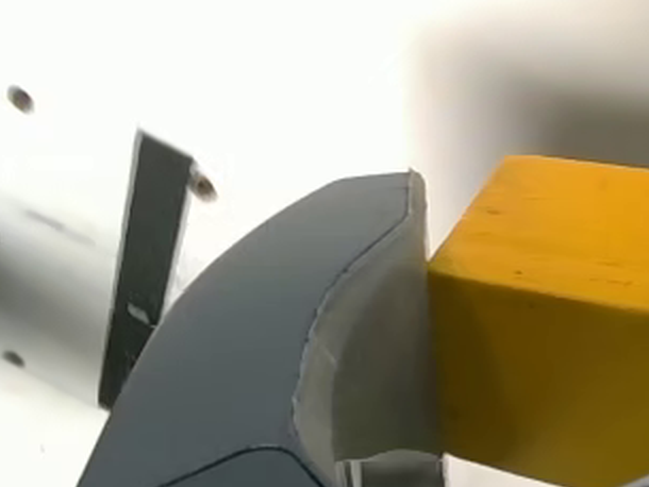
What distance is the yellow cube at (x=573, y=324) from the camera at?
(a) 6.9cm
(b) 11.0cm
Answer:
b
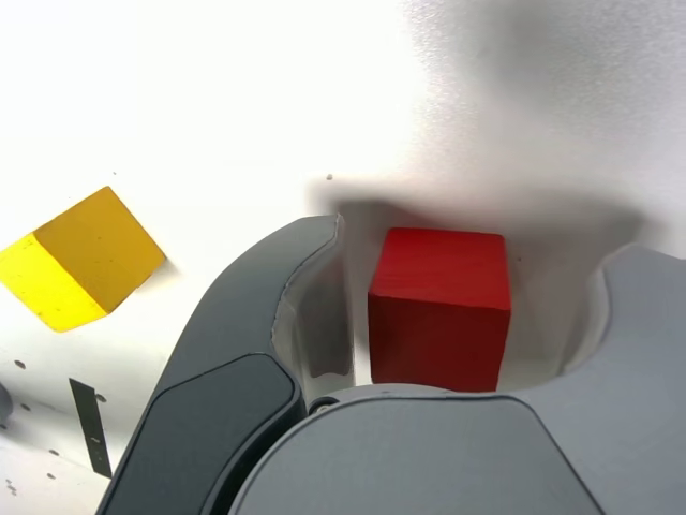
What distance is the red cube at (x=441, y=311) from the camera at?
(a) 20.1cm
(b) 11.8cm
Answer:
b
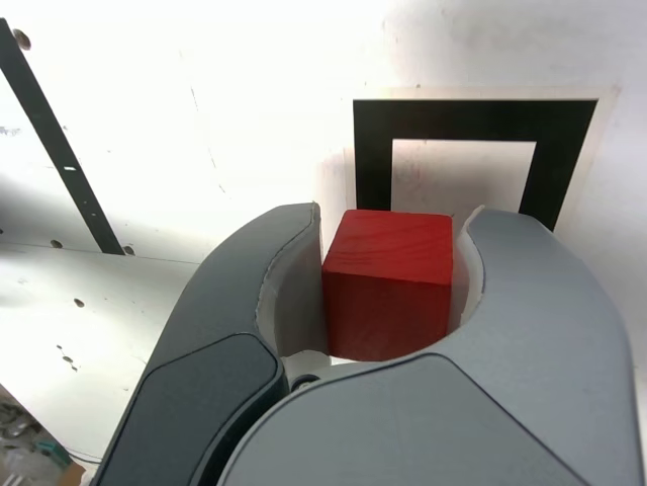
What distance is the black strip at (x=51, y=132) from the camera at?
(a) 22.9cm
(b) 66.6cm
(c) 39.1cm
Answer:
a
